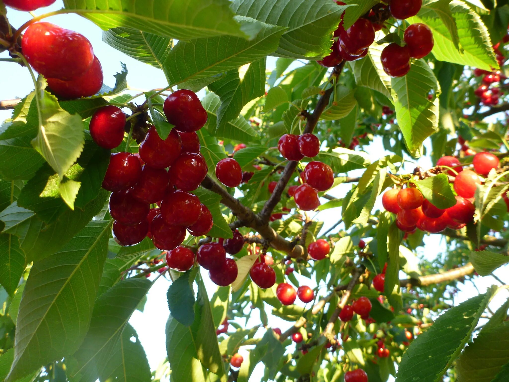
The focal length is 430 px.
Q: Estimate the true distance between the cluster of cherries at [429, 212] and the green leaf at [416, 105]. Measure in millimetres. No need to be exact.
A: Roughly 85 millimetres in a straight line.
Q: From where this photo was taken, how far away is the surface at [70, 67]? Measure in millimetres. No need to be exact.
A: It's roughly 185 millimetres from the lens.
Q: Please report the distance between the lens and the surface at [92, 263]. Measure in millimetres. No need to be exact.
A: Around 263 millimetres.
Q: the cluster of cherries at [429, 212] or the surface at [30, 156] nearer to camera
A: The nearer one is the surface at [30, 156].
